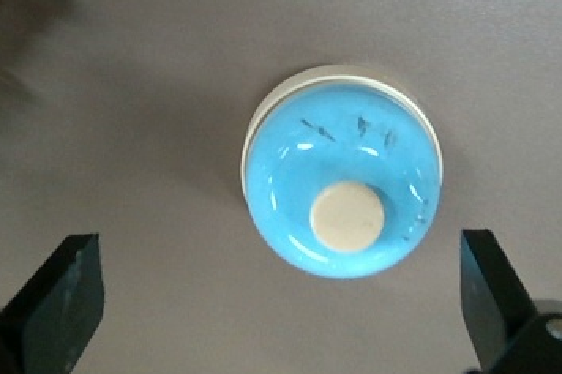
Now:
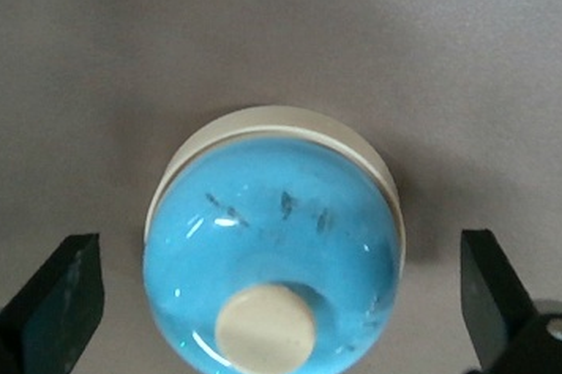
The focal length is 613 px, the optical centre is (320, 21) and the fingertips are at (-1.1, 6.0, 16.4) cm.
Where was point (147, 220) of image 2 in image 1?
[243, 150]
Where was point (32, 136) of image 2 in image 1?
[151, 86]
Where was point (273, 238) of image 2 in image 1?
[353, 149]
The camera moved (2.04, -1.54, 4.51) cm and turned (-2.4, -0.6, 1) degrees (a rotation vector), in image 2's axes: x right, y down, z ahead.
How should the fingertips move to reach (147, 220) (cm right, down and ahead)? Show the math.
Same point in image 1: (243, 150)
Lens distortion: small
Without the rotation = (243, 150) rotated by (2.4, 0.6, -1) degrees = (252, 125)
Disparity in x = 252 - 147 = 105 px
Pixels from centre = 252 - 320 = -68 px
Depth = (focal length * move right - pixels from centre * move ahead) / disparity = (613 * 2.04 - (-68) * 4.51) / 105 = (1250.52 - (-306.68)) / 105 = 1557.2 / 105 = 14.8 cm
Right of the camera = (x - centre x) * depth / focal length = (147 - 320) * 14.8 / 613 = -4.2 cm
Down from the camera = (y - centre y) * depth / focal length = (220 - 21) * 14.8 / 613 = 4.8 cm
Offset = (right, down, depth) - fingertips = (-4.2, 4.8, 14.8) - (-1.1, 6.0, 16.4) = (-3.1, -1.2, -1.6) cm
Would the fingertips close on that exact spot? maybe
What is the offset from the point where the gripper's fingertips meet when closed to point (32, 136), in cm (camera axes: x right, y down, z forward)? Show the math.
Same point in image 1: (151, 86)
Lens distortion: small
Without the rotation = (151, 86) rotated by (2.4, 0.6, -1) degrees = (159, 63)
Disparity in x = 159 - 32 = 127 px
Pixels from centre = 159 - 320 = -161 px
Depth = (focal length * move right - pixels from centre * move ahead) / disparity = (613 * 2.04 - (-161) * 4.51) / 127 = (1250.52 - (-726.11)) / 127 = 1976.63 / 127 = 15.6 cm
Right of the camera = (x - centre x) * depth / focal length = (32 - 320) * 15.6 / 613 = -7.3 cm
Down from the camera = (y - centre y) * depth / focal length = (136 - 21) * 15.6 / 613 = 2.9 cm
Offset = (right, down, depth) - fingertips = (-7.3, 2.9, 15.6) - (-1.1, 6.0, 16.4) = (-6.2, -3.1, -0.8) cm
Would the fingertips close on that exact spot? no
